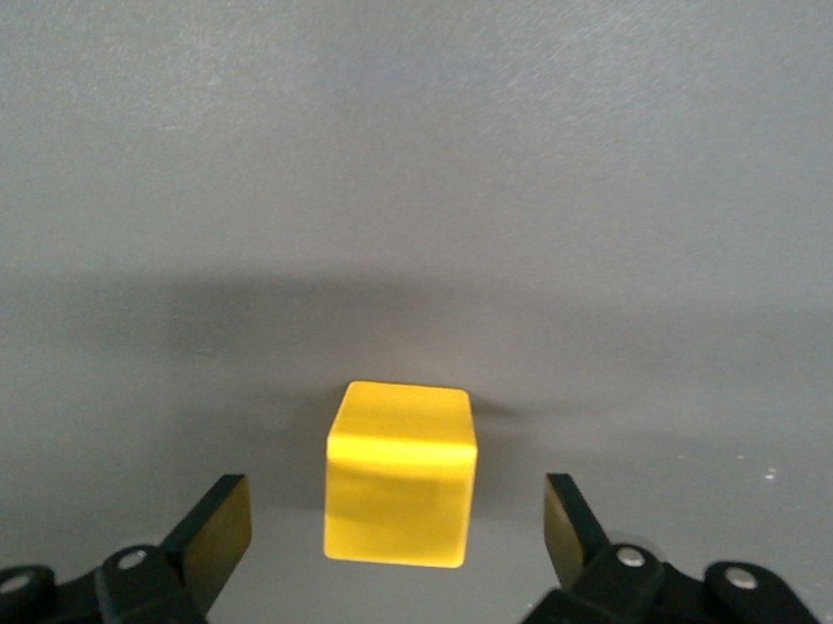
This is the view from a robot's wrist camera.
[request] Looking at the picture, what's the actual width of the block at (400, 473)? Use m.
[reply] 0.047
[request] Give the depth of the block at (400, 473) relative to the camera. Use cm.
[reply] 15.6
